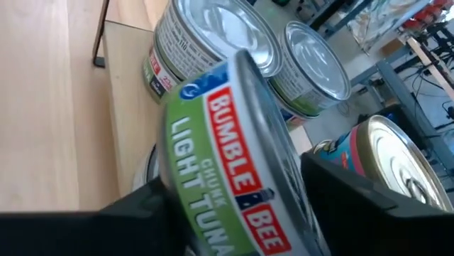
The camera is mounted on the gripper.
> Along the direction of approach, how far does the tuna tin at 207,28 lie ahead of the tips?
2.2 in
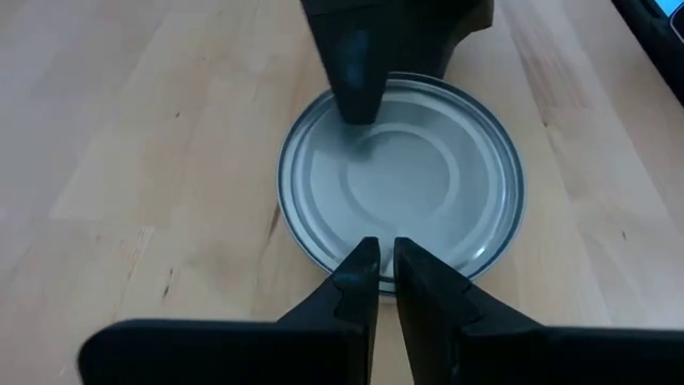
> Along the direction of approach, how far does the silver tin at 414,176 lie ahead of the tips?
1.1 in
